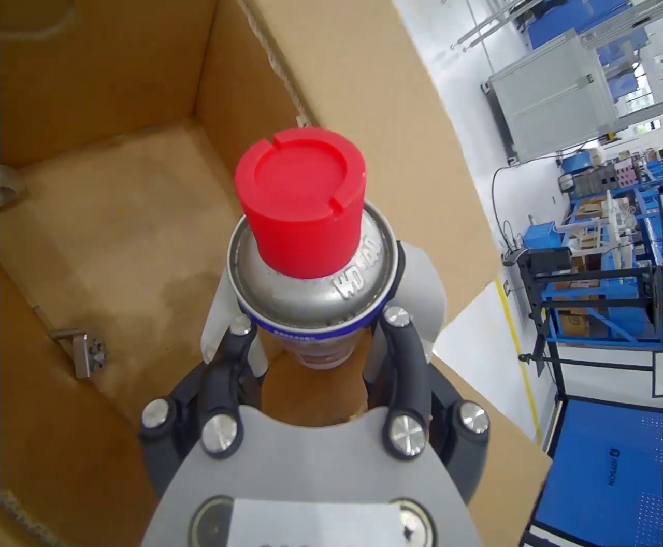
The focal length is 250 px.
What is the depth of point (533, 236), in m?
2.39
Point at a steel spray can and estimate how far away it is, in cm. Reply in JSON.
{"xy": [311, 296], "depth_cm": 8.2}
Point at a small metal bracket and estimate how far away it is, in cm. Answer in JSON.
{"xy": [86, 351], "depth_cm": 19.9}
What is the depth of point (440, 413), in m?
0.07
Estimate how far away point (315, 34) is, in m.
0.16
